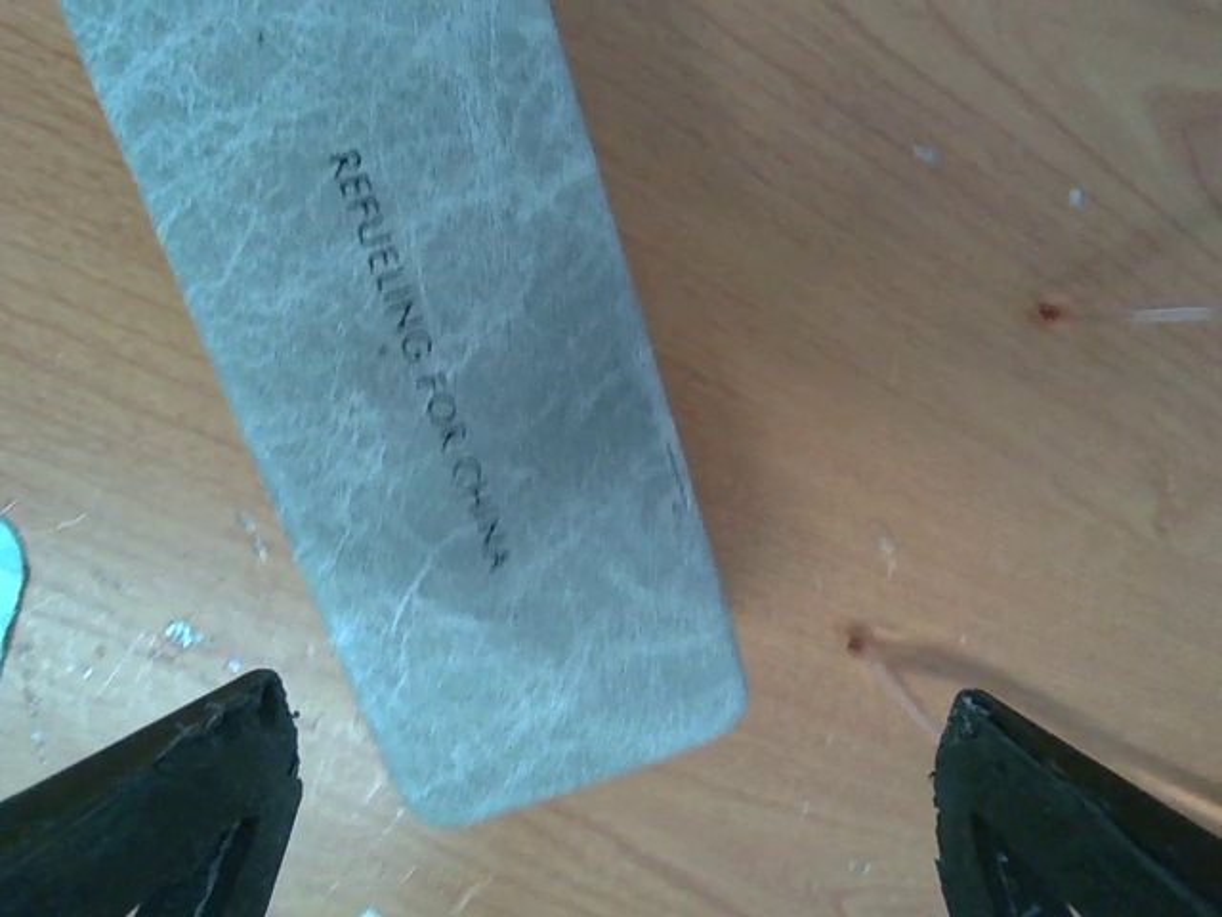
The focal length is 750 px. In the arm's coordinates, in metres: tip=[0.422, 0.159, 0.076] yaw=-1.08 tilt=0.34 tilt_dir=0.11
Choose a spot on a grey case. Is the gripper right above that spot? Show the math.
Grey case: pixel (411, 383)
Going straight down, the gripper lands at: (599, 621)
Offset right in the image ≈ -0.028 m
Offset up in the image ≈ 0.040 m
Image right, in the arm's axes = (cos(yaw), sin(yaw)) = (cos(-1.08), sin(-1.08)) = (0.471, -0.882)
Image up, in the arm's axes = (-sin(yaw), cos(yaw)) = (0.882, 0.471)
Move = offset right × image right + offset up × image up = -0.028 × (0.471, -0.882) + 0.040 × (0.882, 0.471) = (0.022, 0.044) m
Target = tip + move = (0.422, 0.159) + (0.022, 0.044) = (0.444, 0.203) m
Distance to move = √(0.022² + 0.044²) = 0.049 m
Lined up (within 0.02 m)? 0.049 ≥ 0.02, so no
